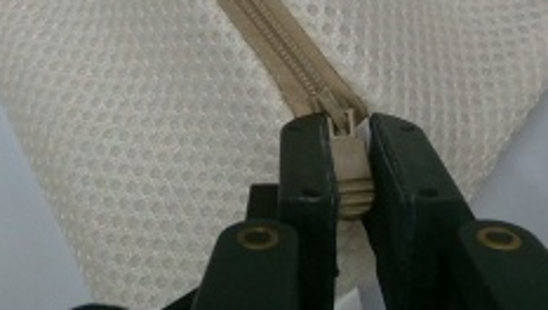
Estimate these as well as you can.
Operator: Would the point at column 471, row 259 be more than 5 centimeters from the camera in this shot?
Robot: yes
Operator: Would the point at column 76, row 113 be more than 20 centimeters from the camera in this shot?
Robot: no
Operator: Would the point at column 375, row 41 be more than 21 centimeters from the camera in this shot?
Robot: no
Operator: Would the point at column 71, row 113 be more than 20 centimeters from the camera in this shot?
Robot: no
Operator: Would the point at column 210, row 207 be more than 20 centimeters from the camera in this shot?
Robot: no
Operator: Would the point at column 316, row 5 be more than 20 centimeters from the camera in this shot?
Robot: no
